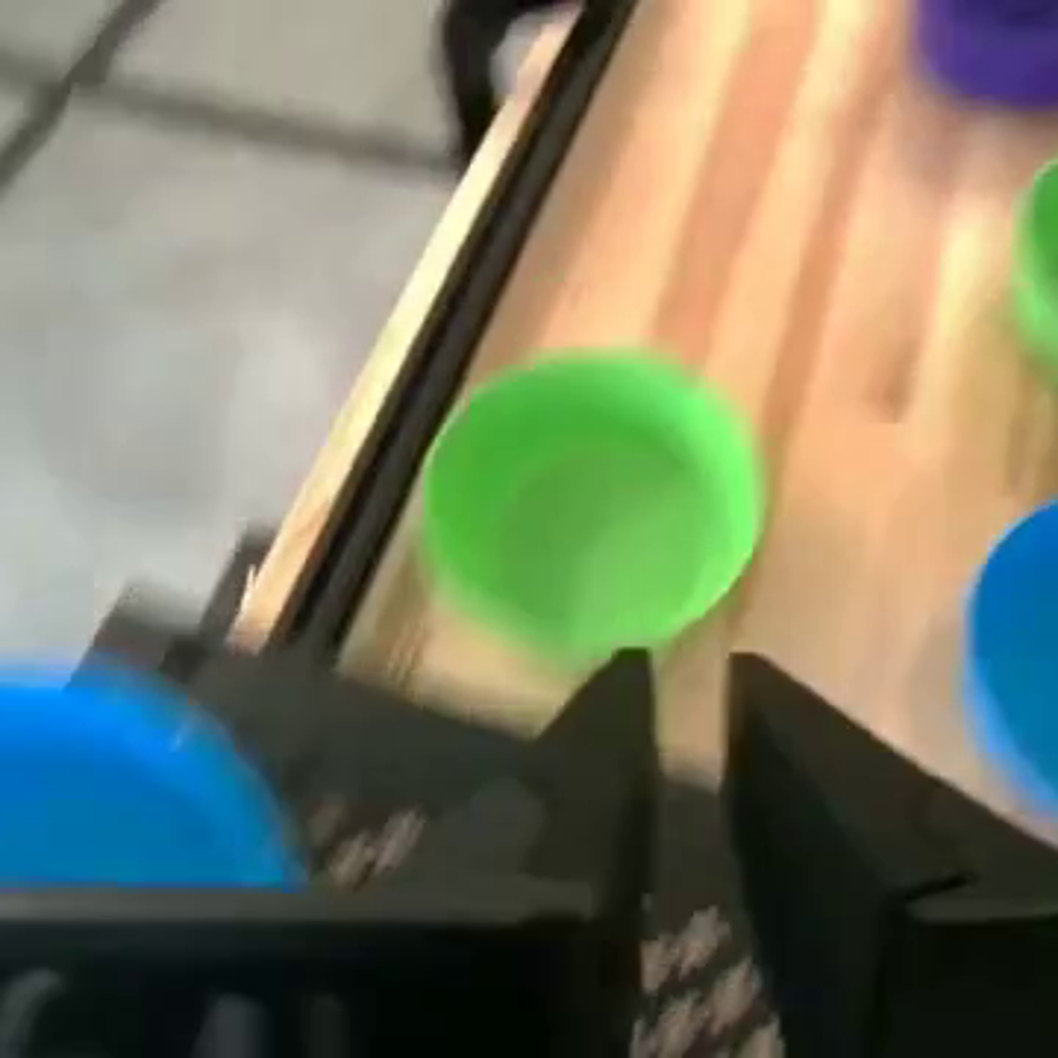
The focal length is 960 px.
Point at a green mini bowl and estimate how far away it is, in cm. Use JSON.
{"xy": [595, 498], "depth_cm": 38.1}
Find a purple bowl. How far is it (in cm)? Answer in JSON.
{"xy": [1018, 54], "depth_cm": 44.0}
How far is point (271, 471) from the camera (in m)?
1.393
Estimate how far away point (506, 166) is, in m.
0.446
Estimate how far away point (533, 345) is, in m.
0.419
